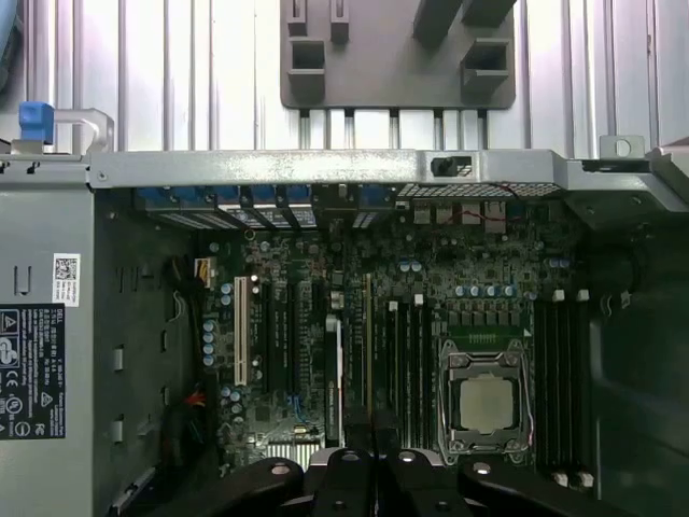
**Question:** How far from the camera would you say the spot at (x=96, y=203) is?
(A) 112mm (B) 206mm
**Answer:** (B)

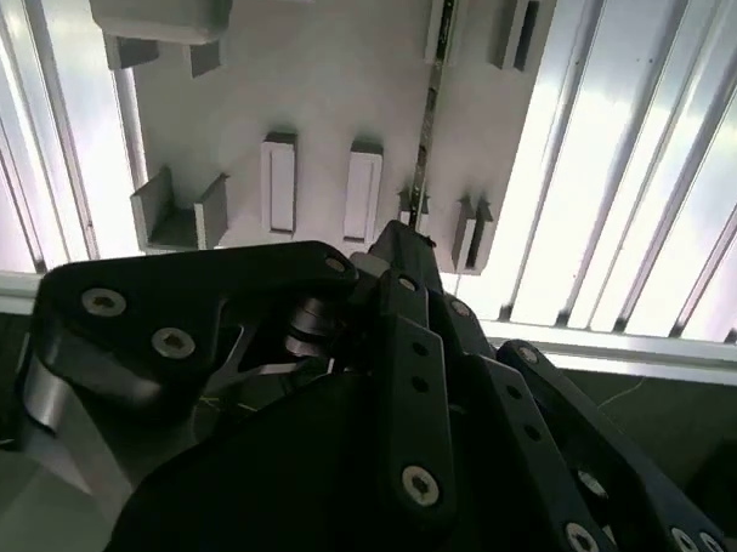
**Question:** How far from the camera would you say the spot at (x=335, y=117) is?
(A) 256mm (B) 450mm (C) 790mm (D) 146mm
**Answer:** (A)

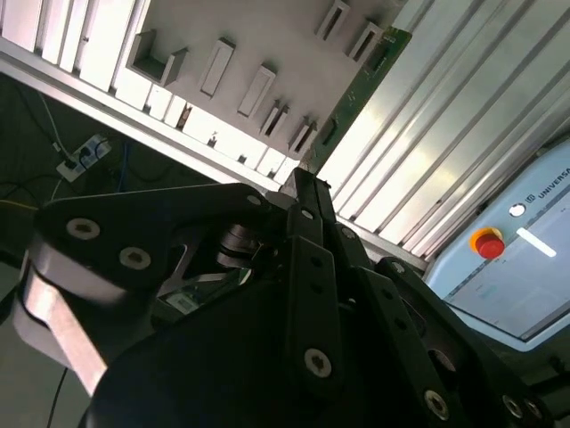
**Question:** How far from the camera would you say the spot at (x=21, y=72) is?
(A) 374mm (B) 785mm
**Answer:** (A)

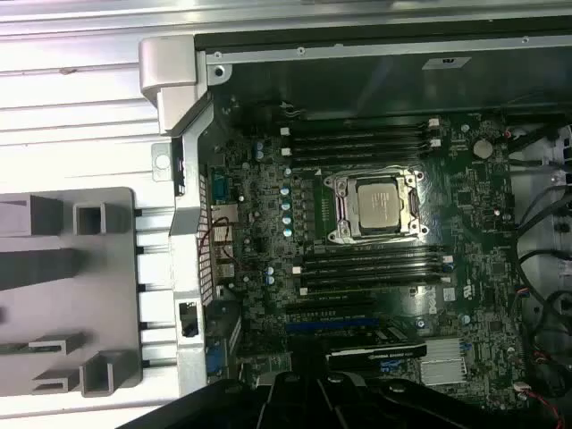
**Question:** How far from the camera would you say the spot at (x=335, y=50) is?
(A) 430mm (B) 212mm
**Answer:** (B)

